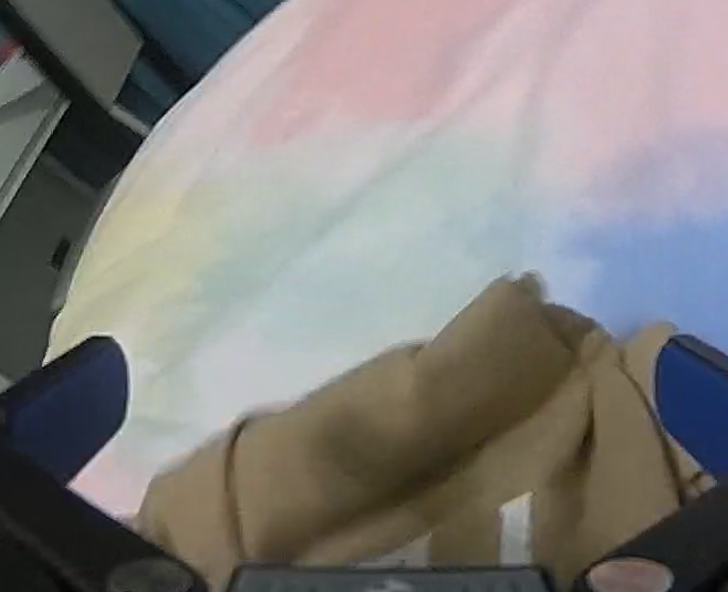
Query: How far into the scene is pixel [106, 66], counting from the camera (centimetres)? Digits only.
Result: 134.2
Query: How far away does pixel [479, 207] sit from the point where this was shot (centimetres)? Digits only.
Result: 29.6
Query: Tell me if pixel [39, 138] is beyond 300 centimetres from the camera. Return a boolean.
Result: False
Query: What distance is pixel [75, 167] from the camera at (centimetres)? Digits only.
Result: 191.6
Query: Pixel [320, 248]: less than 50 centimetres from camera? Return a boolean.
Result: True
